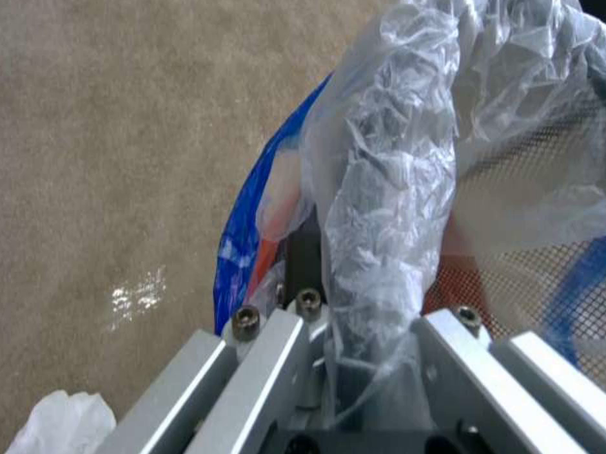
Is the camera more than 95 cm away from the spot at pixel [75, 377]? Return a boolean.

False

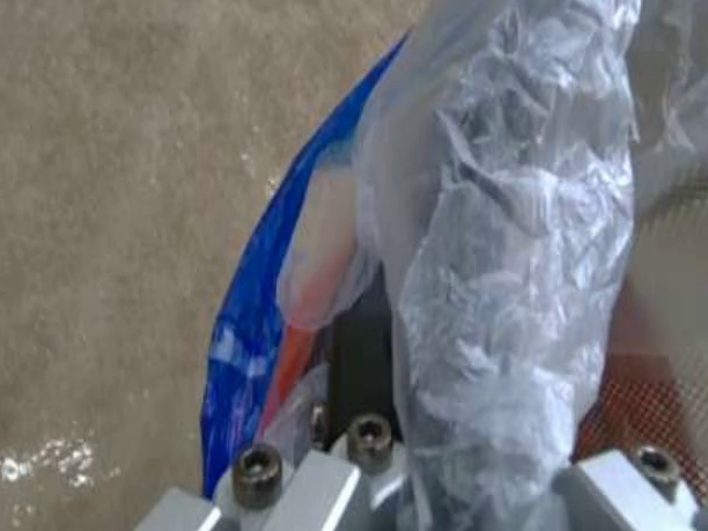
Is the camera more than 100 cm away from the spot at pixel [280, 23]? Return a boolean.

False

